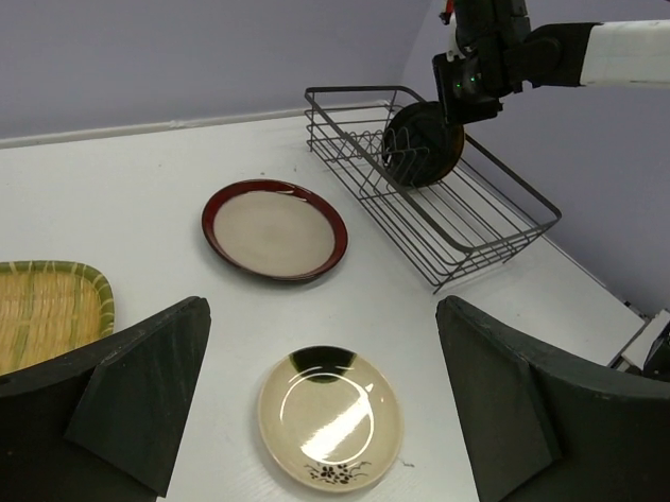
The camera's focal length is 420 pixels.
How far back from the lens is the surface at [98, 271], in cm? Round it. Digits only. 44
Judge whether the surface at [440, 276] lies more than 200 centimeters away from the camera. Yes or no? no
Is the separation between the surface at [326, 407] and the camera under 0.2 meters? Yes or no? no
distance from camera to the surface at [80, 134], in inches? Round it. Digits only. 26
